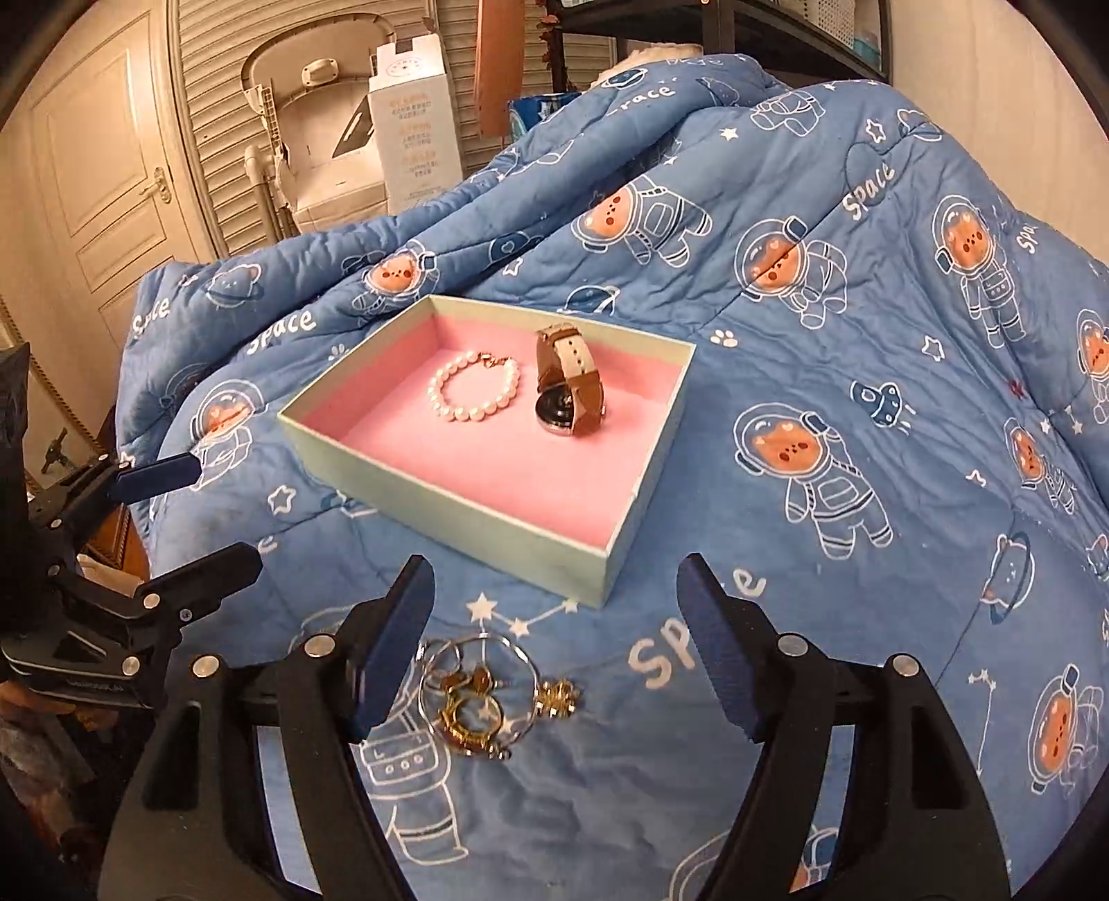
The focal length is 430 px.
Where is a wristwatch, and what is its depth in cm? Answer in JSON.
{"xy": [563, 351], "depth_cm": 22.4}
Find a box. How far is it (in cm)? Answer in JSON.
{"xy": [548, 508], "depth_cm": 22.0}
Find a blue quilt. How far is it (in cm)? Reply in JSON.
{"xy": [887, 464], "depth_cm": 21.5}
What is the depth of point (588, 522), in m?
0.213
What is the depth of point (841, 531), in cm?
18.8
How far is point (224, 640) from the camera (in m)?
0.158
